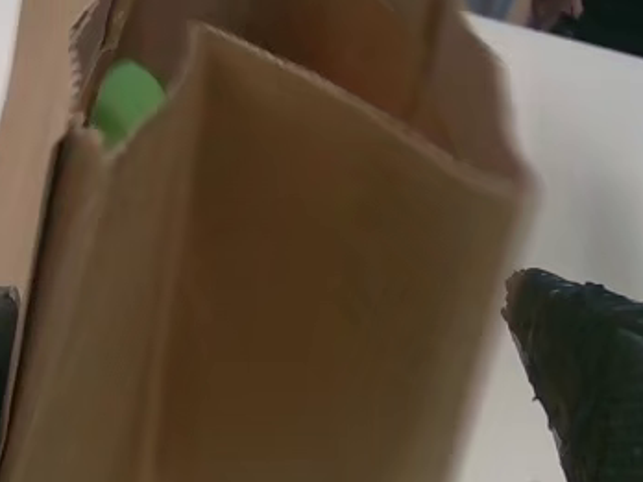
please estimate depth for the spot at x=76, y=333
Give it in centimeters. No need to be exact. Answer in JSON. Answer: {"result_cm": 8}
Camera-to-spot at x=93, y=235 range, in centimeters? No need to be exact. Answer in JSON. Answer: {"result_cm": 7}
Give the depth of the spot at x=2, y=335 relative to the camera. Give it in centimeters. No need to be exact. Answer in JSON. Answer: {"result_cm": 8}
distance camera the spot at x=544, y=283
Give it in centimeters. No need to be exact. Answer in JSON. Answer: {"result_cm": 10}
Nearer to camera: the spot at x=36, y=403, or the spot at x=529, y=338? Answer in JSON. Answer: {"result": "spot at x=36, y=403"}
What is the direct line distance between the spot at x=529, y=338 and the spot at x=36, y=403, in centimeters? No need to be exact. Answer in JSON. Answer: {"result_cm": 6}
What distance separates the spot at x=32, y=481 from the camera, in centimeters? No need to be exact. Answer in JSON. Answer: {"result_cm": 8}
